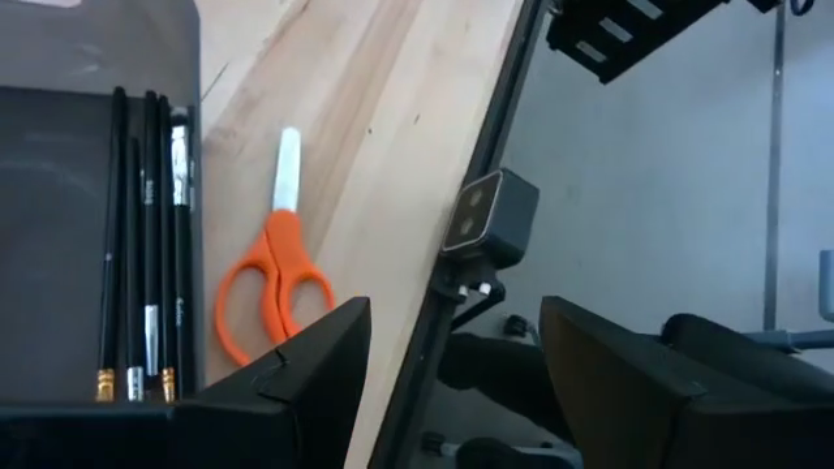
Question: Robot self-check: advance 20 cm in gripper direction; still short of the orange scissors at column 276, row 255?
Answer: no

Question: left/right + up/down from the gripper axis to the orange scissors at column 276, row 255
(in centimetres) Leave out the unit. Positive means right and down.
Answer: -8.3, 2.5

